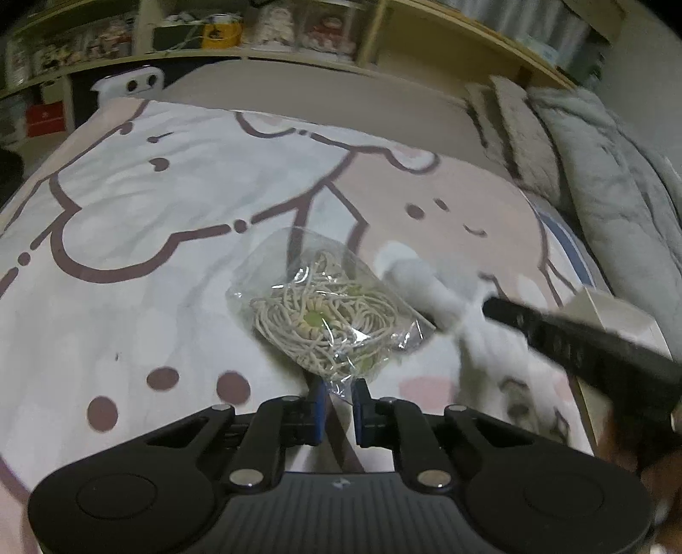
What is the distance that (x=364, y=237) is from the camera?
11.13 inches

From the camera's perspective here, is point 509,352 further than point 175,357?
Yes

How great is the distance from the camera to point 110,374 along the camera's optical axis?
0.149 m

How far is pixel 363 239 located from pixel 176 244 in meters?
0.160

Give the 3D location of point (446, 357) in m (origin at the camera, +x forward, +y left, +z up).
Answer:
(0.231, -0.081, -0.036)

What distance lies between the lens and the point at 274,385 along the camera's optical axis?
17.9cm

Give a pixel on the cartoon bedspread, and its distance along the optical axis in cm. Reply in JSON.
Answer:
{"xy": [141, 222], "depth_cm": 22.2}

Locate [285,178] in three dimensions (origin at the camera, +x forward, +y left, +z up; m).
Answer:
(0.307, 0.056, 0.137)

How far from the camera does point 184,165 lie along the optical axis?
281 mm

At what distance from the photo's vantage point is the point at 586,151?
1.564 ft

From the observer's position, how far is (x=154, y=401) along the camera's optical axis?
15.1 centimetres

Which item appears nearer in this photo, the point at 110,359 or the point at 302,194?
the point at 110,359

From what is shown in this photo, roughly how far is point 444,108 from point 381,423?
928 millimetres

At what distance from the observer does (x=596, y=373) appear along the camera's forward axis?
0.095 meters

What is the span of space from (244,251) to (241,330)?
72 millimetres

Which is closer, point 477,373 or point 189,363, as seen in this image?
point 189,363

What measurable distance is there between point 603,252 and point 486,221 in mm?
338

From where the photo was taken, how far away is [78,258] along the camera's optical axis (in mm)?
180
